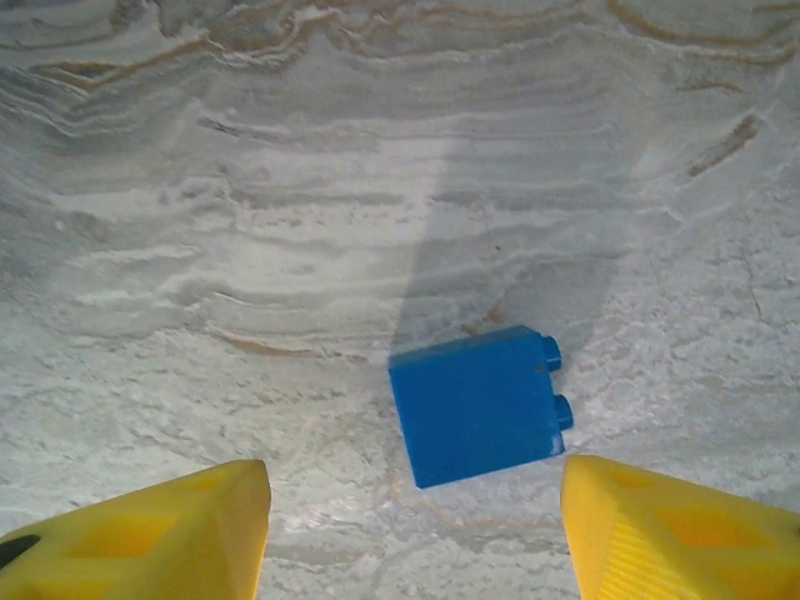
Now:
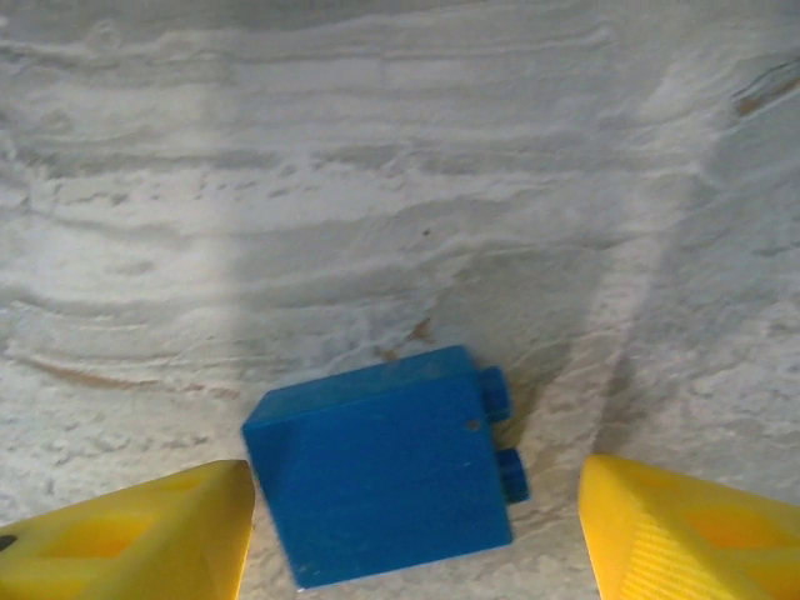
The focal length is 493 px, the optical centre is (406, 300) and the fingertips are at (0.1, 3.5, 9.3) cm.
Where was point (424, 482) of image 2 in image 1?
[505, 410]
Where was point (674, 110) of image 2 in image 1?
[651, 172]
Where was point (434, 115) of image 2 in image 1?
[504, 173]
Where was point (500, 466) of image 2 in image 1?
[553, 402]
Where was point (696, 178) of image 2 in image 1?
[667, 214]
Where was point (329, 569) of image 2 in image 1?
[437, 473]
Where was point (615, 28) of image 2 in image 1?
[613, 124]
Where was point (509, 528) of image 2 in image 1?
[561, 442]
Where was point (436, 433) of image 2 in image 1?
[515, 374]
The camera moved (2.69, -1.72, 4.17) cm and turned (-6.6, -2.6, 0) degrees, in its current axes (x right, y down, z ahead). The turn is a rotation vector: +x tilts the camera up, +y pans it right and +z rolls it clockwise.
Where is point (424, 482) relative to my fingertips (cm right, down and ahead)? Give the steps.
Match in image 1: (505, 410)
Lens distortion: small
Without the rotation = (505, 410) rotated by (6.6, 2.6, 0) degrees = (526, 352)
Parallax in y = 352 − 482 = -130 px
Pixels from centre = 352 − 300 = 52 px
Depth = (focal length × move down − pixels from centre × move ahead) / parallax = (493 × (-1.72) − 52 × 4.17) / (-130) = (-847.96 − 216.84) / (-130) = -1064.8 / (-130) = 8.2 cm
Right of the camera = (x − centre x) × depth / focal length = (424 − 406) × 8.2 / 493 = 0.3 cm
Down from the camera = (y − centre y) × depth / focal length = (482 − 300) × 8.2 / 493 = 3.0 cm
Offset = (right, down, depth) − fingertips = (0.3, 3.0, 8.2) − (0.1, 3.5, 9.3) = (0.2, -0.5, -1.1) cm
Between the fingers? yes
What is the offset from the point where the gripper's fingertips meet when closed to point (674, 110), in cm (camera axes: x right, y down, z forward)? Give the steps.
Match in image 1: (651, 172)
Lens distortion: small, but the shift is too small to rely on once the turn is undone
Estimated depth ≈ 8.2 cm
Right of the camera = (x − centre x) × depth / focal length = (674 − 406) × 8.2 / 493 = 4.5 cm
Down from the camera = (y − centre y) × depth / focal length = (110 − 300) × 8.2 / 493 = -3.2 cm
Offset = (right, down, depth) − fingertips = (4.5, -3.2, 8.2) − (0.1, 3.5, 9.3) = (4.4, -6.7, -1.1) cm
Between the fingers? no
